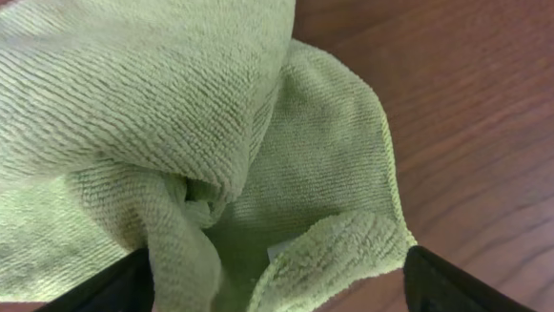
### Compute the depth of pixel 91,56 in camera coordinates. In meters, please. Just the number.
0.094

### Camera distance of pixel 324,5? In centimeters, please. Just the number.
15.8

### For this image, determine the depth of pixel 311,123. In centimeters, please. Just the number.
14.5

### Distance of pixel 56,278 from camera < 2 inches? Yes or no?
no

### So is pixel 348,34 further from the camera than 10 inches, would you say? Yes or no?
no

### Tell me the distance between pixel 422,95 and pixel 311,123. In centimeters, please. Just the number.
5.8

